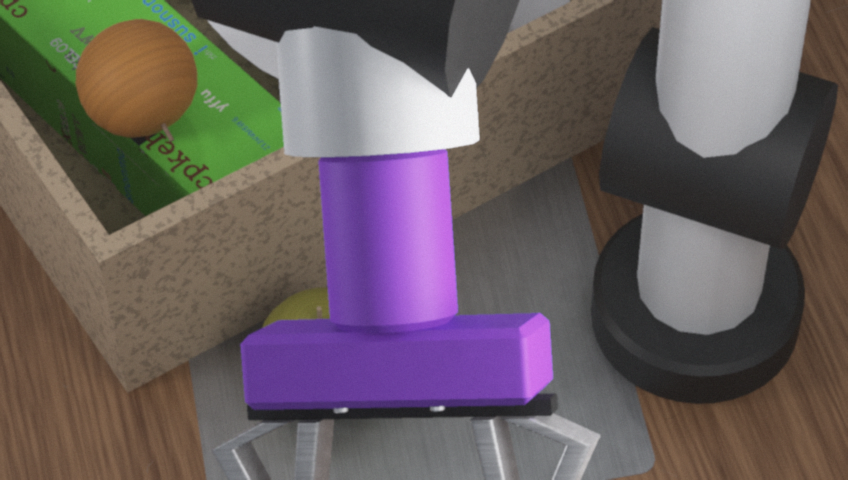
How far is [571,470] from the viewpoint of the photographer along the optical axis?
80.2 cm

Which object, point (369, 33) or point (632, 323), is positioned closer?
point (369, 33)

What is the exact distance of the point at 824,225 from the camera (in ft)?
4.393

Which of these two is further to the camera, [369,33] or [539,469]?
[539,469]

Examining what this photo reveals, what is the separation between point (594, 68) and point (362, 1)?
56.0 cm

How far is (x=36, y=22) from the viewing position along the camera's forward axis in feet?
4.387

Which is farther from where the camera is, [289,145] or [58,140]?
[58,140]

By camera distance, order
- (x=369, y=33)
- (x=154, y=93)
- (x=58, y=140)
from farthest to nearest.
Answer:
(x=58, y=140), (x=154, y=93), (x=369, y=33)

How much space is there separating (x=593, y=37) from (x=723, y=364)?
19.1cm

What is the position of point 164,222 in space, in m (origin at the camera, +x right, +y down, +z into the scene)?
(-0.129, -0.009, 1.199)

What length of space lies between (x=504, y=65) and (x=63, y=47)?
0.819 feet

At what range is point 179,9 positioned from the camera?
1436 millimetres

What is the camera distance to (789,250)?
128.9 cm

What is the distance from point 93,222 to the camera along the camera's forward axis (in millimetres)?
1199

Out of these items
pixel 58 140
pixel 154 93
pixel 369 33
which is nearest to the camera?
pixel 369 33

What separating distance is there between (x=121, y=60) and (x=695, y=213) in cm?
30.9

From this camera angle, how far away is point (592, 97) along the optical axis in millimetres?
1337

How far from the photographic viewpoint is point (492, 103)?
1.284 metres

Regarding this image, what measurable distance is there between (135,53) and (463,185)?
7.95 inches

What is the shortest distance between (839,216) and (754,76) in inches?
10.93

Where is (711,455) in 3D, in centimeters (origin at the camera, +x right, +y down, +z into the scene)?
(15.0, 11.2, 125.3)

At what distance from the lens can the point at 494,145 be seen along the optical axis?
1315mm

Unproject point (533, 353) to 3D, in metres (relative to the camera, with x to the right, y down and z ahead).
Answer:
(0.036, 0.038, 0.800)
